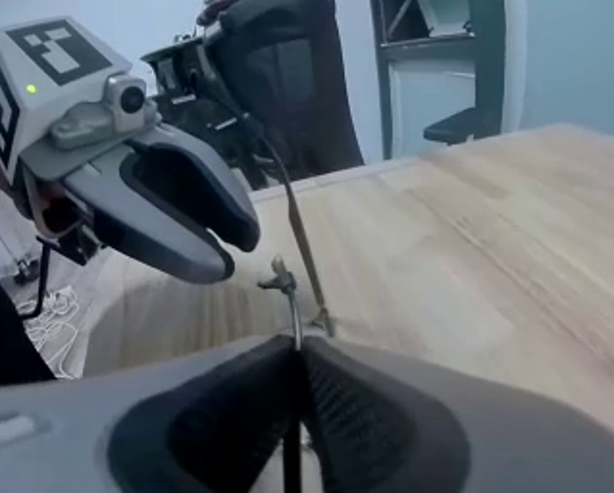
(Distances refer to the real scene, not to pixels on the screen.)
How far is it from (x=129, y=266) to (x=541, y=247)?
1.261ft

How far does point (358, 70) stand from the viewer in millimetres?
1624

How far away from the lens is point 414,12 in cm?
140.9

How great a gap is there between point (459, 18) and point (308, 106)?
4.855 feet

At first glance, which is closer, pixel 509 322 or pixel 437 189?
pixel 509 322

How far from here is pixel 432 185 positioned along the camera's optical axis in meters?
0.32

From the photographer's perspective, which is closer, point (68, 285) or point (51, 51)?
point (51, 51)

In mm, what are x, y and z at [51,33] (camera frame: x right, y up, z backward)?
(-155, 119, -107)

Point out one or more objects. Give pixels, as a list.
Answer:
- glasses [293,474]

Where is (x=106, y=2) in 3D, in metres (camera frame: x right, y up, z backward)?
(-1.817, 2.093, -1.686)

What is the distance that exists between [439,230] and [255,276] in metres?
0.17

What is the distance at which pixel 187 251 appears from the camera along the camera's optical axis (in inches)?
5.52

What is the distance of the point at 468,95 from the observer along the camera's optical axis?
1.11 meters

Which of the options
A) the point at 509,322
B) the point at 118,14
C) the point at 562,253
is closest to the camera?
the point at 509,322

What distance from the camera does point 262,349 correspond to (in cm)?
11.1

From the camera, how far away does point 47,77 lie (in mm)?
103

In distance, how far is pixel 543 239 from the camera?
0.21 m

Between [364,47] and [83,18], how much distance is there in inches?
100.40
